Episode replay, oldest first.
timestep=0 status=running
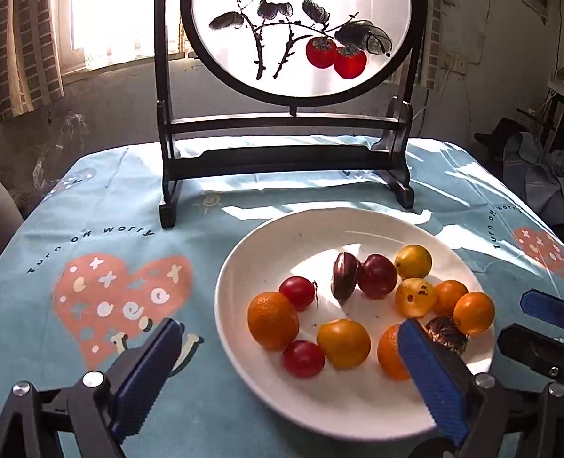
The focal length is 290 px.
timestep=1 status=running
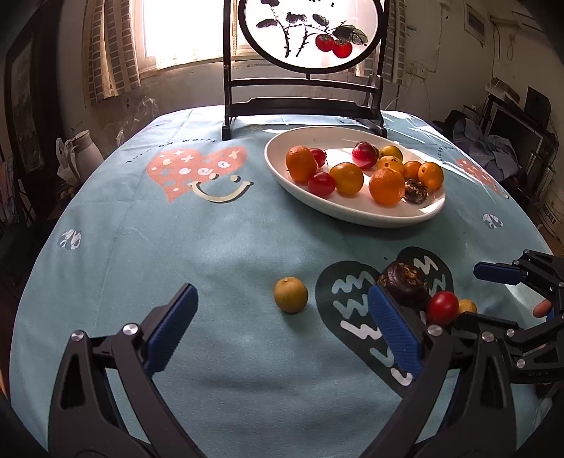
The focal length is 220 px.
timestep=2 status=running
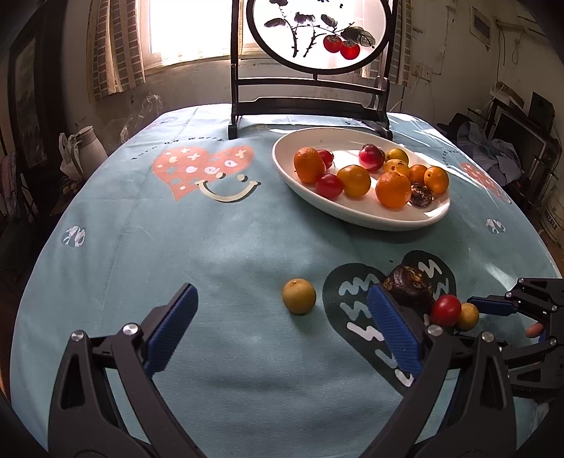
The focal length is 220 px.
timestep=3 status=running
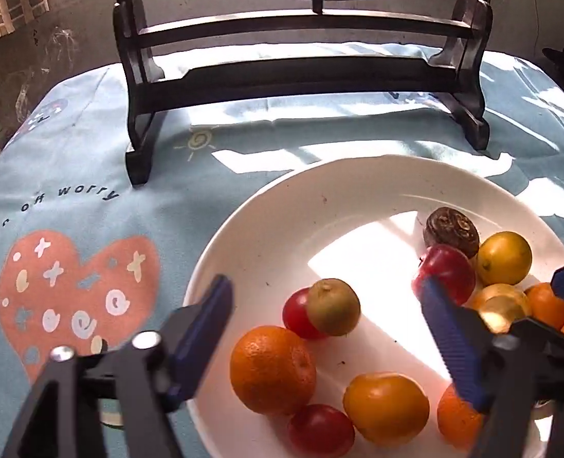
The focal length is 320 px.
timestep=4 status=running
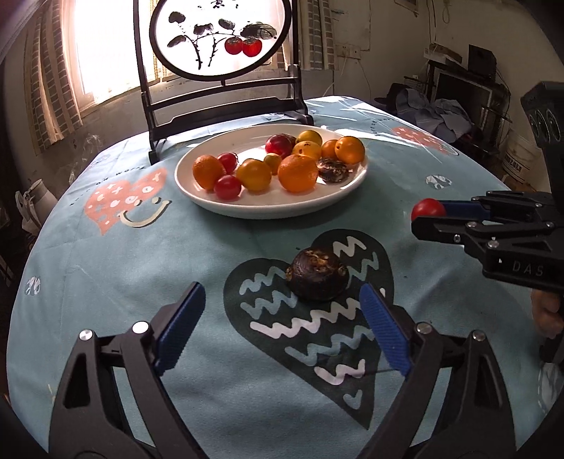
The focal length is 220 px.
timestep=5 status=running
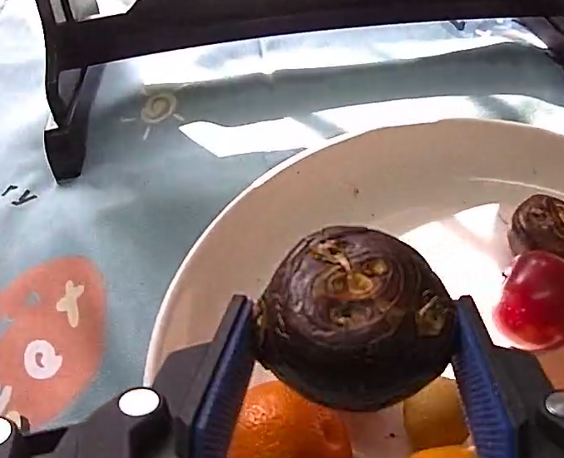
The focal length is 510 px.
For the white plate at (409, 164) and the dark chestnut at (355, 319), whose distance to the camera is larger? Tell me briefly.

My answer is the white plate.

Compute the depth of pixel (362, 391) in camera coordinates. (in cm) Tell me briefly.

It's about 10.4 centimetres away.

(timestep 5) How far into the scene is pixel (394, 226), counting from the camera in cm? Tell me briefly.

Roughly 23.2 centimetres from the viewpoint.

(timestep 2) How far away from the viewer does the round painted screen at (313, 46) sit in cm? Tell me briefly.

33.5 centimetres.

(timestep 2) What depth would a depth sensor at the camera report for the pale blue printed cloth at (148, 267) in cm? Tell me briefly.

Roughly 16.8 centimetres from the viewpoint.

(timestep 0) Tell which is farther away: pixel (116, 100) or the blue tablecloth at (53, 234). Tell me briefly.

Pixel (116, 100) sits farther back.

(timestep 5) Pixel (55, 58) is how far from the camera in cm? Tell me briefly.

26.1 centimetres or so.

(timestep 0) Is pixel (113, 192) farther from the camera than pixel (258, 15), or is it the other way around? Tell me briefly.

Pixel (113, 192) lies farther out.

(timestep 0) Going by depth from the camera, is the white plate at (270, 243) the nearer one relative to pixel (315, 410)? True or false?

False.

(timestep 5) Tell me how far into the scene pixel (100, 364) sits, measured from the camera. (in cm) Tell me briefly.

Around 20.1 centimetres.

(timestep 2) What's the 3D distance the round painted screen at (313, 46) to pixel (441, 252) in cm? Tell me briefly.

44.0 centimetres or so.

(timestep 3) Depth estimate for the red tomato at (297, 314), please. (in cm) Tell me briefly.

About 15.7 centimetres from the camera.

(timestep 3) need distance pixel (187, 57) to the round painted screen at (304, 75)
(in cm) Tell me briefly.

That's roughly 21.0 centimetres.

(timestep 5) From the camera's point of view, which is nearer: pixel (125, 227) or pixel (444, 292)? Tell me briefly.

Pixel (444, 292) is the nearer one.

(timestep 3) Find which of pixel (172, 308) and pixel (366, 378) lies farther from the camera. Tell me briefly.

Pixel (172, 308), I'd say.

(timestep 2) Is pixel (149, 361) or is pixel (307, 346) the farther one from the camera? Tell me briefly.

Pixel (307, 346) is further away.

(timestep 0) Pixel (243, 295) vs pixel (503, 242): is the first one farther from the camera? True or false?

False.

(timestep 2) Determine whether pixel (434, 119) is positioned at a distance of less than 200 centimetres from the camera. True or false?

True.

